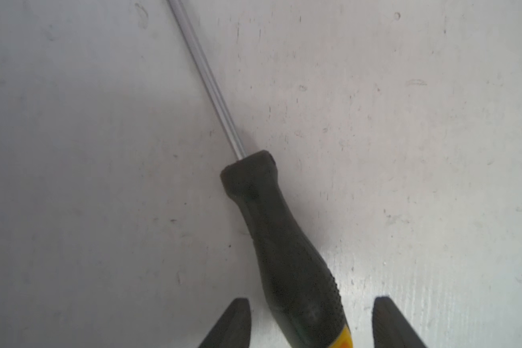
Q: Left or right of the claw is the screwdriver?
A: Left
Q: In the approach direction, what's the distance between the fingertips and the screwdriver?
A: About 0.022 m
